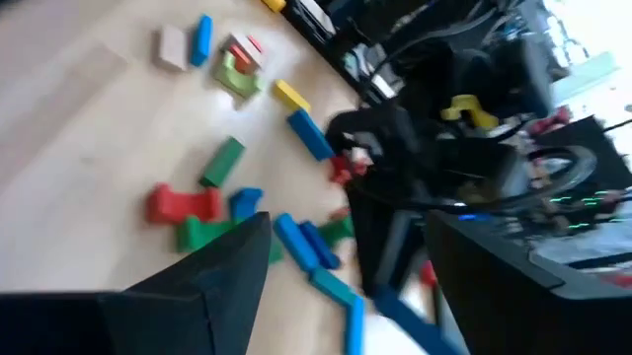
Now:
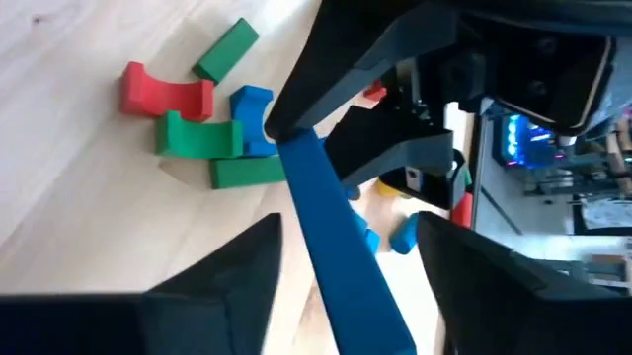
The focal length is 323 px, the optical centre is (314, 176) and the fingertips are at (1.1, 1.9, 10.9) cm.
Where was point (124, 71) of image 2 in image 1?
[152, 190]
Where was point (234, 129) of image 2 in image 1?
[236, 225]
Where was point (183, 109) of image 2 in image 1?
[197, 213]
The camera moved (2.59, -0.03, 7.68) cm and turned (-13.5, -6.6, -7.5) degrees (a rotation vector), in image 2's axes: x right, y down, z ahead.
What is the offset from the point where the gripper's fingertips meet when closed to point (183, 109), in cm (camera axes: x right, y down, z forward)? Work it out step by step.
In image 1: (197, 213)
Lens distortion: small
Without the rotation = (197, 213) rotated by (13.5, 6.6, 7.5) degrees = (238, 124)
Shift in x = 238 - 183 = 55 px
Pixels from centre = 238 - 314 = -76 px
Depth = (focal length * move right - pixels from centre * move ahead) / shift = (323 * 2.59 - (-76) * 7.68) / 55 = (836.57 - (-583.68)) / 55 = 1420.25 / 55 = 25.8 cm
Right of the camera = (x - centre x) * depth / focal length = (183 - 314) * 25.8 / 323 = -10.5 cm
Down from the camera = (y - centre y) * depth / focal length = (109 - 176) * 25.8 / 323 = -5.4 cm
Offset = (right, down, depth) - fingertips = (-10.5, -5.4, 25.8) - (1.1, 1.9, 10.9) = (-11.6, -7.3, 14.9) cm
Would closing now pinch that exact spot? no
